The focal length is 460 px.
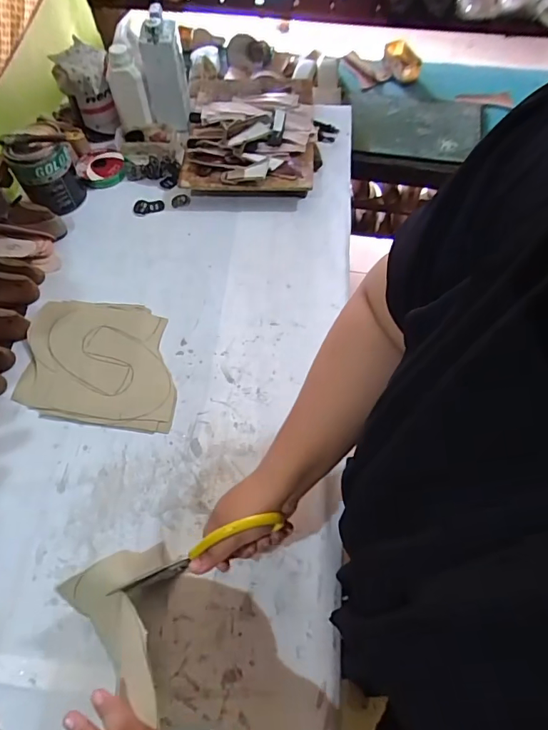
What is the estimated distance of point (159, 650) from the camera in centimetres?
55.7

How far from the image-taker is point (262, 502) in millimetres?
468

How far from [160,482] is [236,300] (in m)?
0.337

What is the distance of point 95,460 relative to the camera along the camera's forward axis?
0.671 metres

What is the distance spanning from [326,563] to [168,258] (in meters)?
0.604

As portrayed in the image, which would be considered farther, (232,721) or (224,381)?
(224,381)

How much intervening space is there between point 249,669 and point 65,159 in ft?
2.951

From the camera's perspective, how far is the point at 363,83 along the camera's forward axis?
1.343 m

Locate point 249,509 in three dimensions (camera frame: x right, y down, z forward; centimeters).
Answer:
(-2.6, 15.0, 47.3)

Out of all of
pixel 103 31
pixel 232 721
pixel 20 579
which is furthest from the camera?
pixel 103 31

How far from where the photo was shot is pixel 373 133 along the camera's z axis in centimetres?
124.7

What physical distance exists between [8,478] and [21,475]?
1.9 cm

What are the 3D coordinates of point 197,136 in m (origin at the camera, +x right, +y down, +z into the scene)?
(-0.154, -0.455, 0.920)

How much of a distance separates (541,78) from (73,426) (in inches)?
59.80

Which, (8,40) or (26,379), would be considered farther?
(8,40)

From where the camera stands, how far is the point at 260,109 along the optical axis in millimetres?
965

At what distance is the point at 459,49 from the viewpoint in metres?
1.307

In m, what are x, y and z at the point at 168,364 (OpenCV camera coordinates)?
(-0.175, -0.001, 0.749)

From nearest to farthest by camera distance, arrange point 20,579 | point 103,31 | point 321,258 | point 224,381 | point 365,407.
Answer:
point 365,407 → point 20,579 → point 224,381 → point 321,258 → point 103,31

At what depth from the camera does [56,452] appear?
0.675m

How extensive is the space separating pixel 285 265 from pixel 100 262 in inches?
13.82

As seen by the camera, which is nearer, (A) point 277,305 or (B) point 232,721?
(B) point 232,721

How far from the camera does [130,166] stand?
0.974 meters
